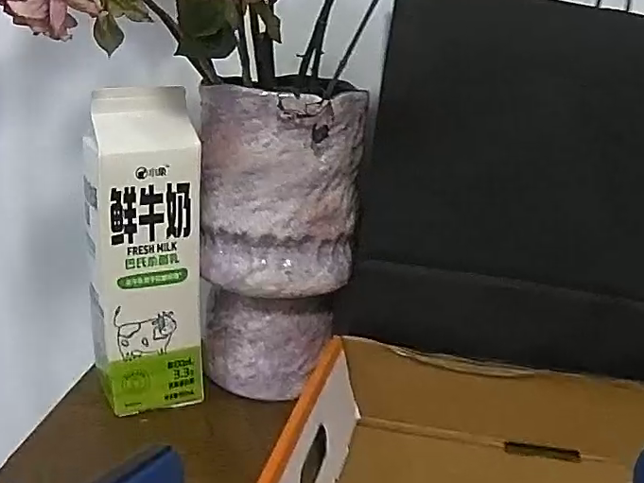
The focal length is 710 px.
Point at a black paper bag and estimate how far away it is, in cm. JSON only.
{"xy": [547, 177], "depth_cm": 47.6}
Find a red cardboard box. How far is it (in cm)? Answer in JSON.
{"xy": [400, 455], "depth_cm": 49.4}
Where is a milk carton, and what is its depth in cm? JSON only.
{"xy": [142, 143], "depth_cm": 43.9}
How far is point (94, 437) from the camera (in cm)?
45.8
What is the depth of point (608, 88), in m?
0.452
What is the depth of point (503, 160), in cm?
47.6
